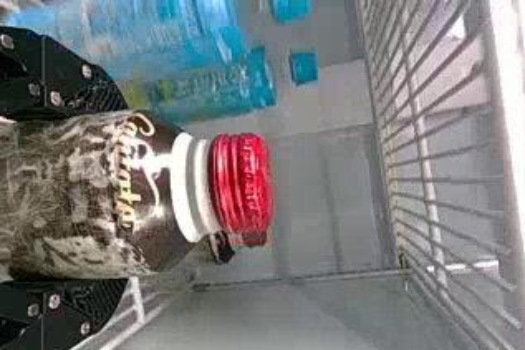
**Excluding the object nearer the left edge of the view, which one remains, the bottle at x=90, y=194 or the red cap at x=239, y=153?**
the red cap

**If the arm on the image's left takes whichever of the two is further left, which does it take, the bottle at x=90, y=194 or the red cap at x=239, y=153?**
the bottle

